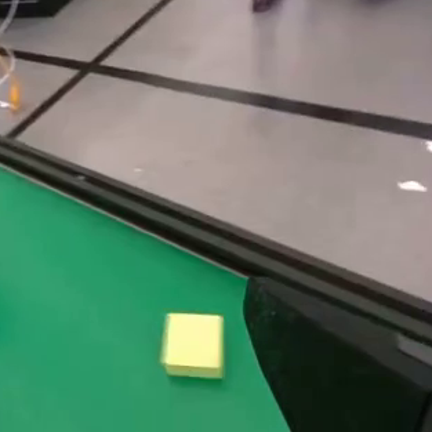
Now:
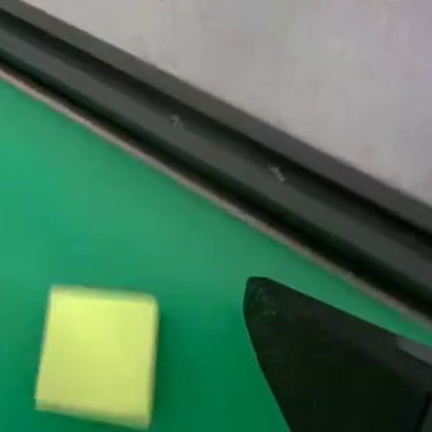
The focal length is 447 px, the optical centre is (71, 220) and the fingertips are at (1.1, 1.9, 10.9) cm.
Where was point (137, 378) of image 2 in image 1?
[214, 350]
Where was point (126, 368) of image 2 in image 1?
[209, 346]
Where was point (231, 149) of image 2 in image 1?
[271, 258]
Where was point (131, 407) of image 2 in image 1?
[213, 363]
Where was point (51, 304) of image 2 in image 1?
[170, 318]
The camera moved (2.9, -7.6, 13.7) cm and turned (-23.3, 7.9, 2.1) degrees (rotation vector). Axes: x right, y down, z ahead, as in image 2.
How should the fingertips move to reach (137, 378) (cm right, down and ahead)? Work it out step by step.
Same point in image 1: (214, 350)
Lens distortion: small
With the camera's turn undone = (214, 350) rotated by (23.3, -7.9, -2.1) degrees = (146, 159)
Disparity in y = 159 - 378 = -219 px
Pixels from centre = 159 - 220 = -61 px
Depth = (focal length × move down - pixels from centre × move ahead) / disparity = (447 × (-7.6) - (-61) × 13.7) / (-219) = (-3397.2 - (-835.7)) / (-219) = -2561.5 / (-219) = 11.7 cm
Right of the camera = (x - centre x) × depth / focal length = (137 - 71) × 11.7 / 447 = 1.7 cm
Down from the camera = (y - centre y) × depth / focal length = (378 - 220) × 11.7 / 447 = 4.1 cm
From the fingertips = (right, down, depth) - fingertips = (1.7, 4.1, 11.7) - (1.1, 1.9, 10.9) = (0.6, 2.2, 0.8) cm
If I closed now, would that point be between the fingertips? no
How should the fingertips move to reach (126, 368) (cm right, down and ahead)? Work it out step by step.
Same point in image 1: (209, 346)
Lens distortion: small
With the camera's turn undone = (209, 346) rotated by (23.3, -7.9, -2.1) degrees = (141, 156)
Disparity in y = 156 - 368 = -212 px
Pixels from centre = 156 - 220 = -64 px
Depth = (focal length × move down - pixels from centre × move ahead) / disparity = (447 × (-7.6) - (-64) × 13.7) / (-212) = (-3397.2 - (-876.8)) / (-212) = -2520.4 / (-212) = 11.9 cm
Right of the camera = (x - centre x) × depth / focal length = (126 - 71) × 11.9 / 447 = 1.5 cm
Down from the camera = (y - centre y) × depth / focal length = (368 - 220) × 11.9 / 447 = 3.9 cm
From the fingertips = (right, down, depth) - fingertips = (1.5, 3.9, 11.9) - (1.1, 1.9, 10.9) = (0.4, 2.0, 1.0) cm
If I closed now, would that point be between the fingertips? no
